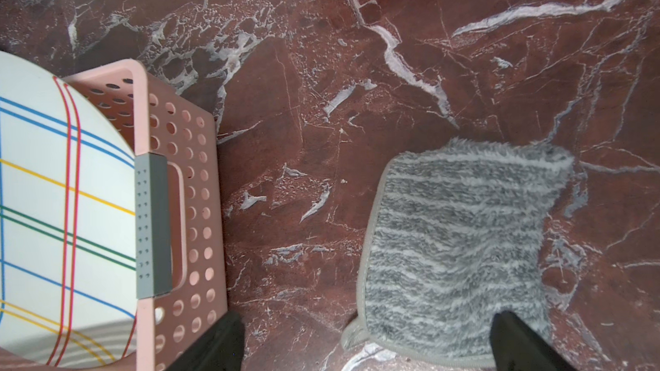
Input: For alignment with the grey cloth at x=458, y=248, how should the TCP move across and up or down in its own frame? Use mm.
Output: 53 to the right and 26 down
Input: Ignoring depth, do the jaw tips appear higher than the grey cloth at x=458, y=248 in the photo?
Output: no
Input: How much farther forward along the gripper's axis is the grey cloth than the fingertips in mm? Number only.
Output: 65
